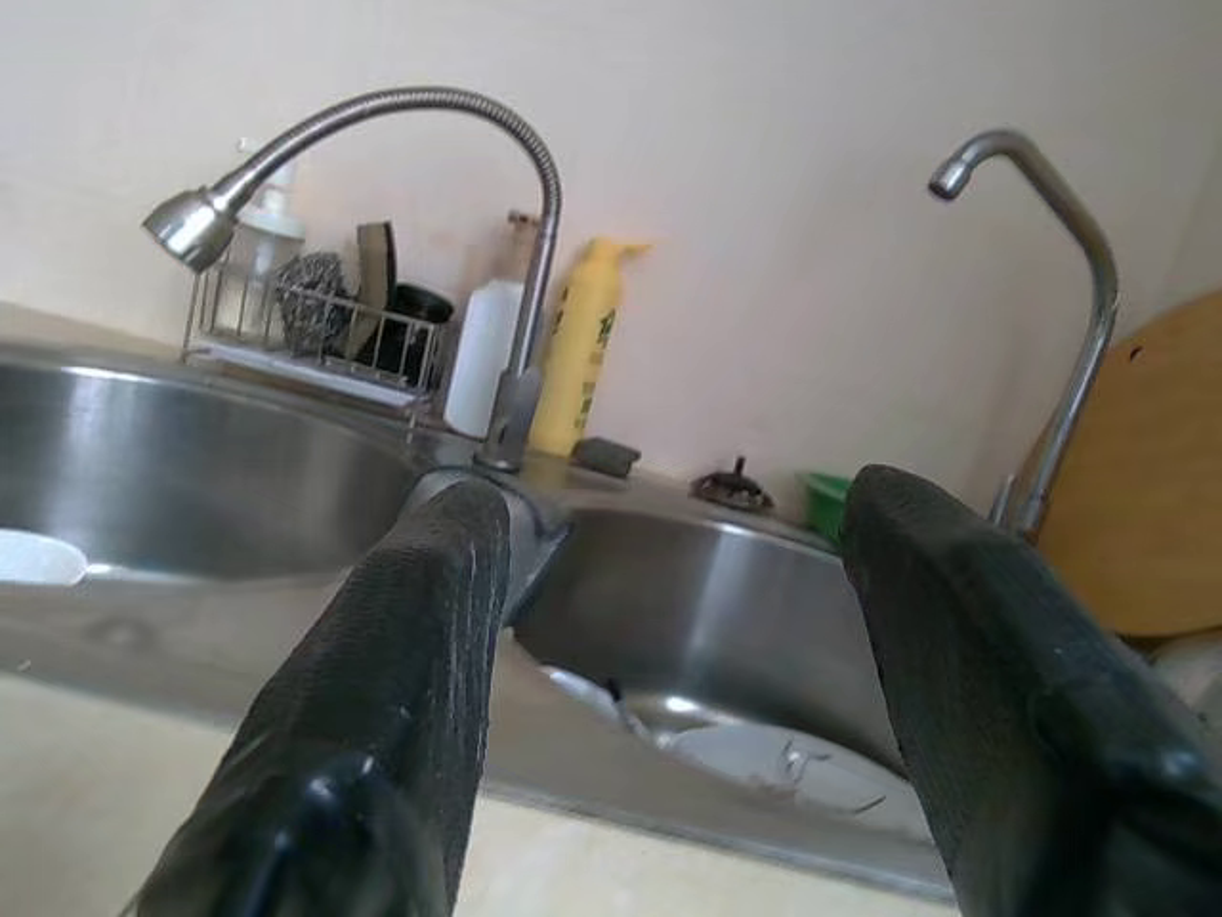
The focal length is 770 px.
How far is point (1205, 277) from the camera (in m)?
0.674
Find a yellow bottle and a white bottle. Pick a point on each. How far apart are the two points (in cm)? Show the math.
Yellow bottle: at (592, 295), depth: about 65.2 cm
White bottle: at (485, 342), depth: about 64.2 cm
Offset across the image: about 9.8 cm
Depth offset = 65.2 - 64.2 = 1.0 cm
Distance = sqrt(offset across the image^2 + depth offset^2) = sqrt(9.8^2 + 1.0^2) = 9.9 cm
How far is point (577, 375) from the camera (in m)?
0.658
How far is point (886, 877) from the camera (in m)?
0.206
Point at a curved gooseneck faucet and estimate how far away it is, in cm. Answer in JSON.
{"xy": [1016, 511], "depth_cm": 65.6}
